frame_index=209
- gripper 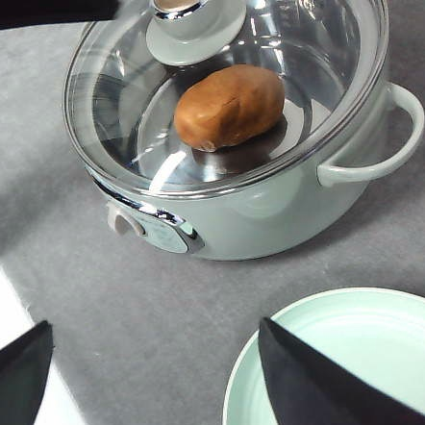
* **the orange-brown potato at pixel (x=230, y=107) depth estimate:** 34.5 centimetres
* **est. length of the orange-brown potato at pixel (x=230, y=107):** 9.5 centimetres
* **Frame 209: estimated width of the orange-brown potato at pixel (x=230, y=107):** 6.2 centimetres
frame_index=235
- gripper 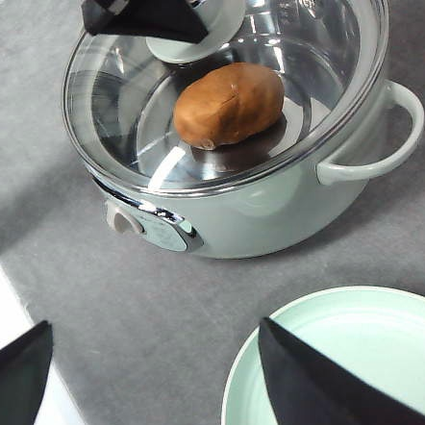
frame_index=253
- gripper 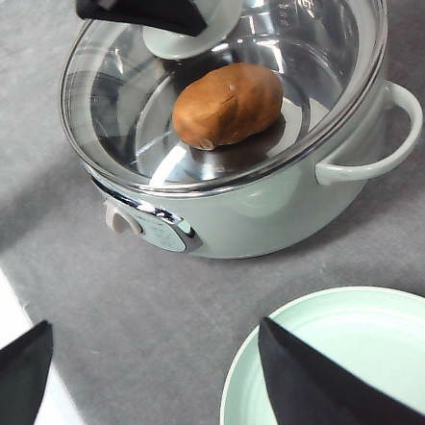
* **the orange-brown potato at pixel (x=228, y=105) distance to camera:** 34.3 centimetres
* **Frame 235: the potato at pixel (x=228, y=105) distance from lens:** 34.3 centimetres
